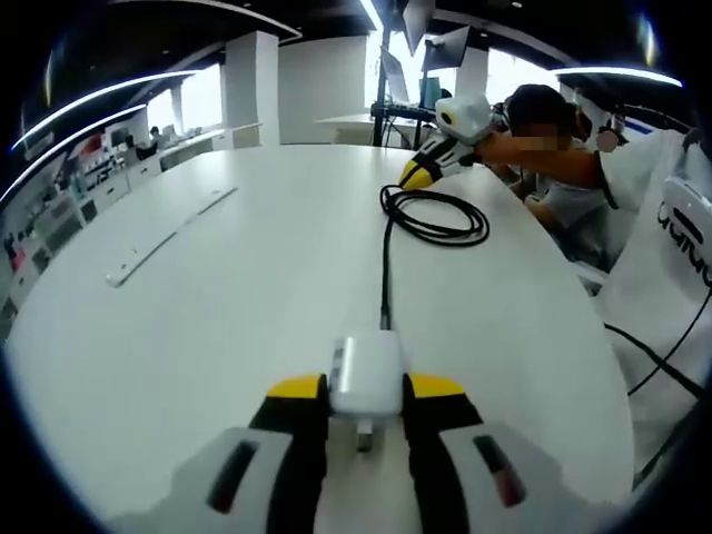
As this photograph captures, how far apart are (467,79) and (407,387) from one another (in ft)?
17.315

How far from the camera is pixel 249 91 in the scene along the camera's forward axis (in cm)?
290.1

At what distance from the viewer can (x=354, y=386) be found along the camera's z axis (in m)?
0.091

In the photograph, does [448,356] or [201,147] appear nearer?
[448,356]

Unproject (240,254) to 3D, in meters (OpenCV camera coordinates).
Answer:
(-0.128, -0.013, 0.227)

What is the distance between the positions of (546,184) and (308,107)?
504.1cm

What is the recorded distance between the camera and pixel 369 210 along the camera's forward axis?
0.310m

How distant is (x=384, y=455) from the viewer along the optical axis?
95mm

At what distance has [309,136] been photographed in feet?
15.024

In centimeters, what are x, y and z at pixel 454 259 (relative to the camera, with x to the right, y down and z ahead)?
(9.8, -0.7, 23.3)

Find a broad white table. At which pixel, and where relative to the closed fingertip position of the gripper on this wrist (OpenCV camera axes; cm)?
(223, 289), offset (-12.2, -2.9, 6.1)

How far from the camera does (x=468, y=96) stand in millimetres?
246

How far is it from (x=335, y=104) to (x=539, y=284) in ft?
16.949

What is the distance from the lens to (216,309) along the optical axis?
16.7 centimetres

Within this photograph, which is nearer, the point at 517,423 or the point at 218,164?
the point at 517,423

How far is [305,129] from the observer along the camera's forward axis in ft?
14.730

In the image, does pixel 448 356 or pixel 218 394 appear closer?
pixel 218 394

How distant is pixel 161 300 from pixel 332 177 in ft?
1.171
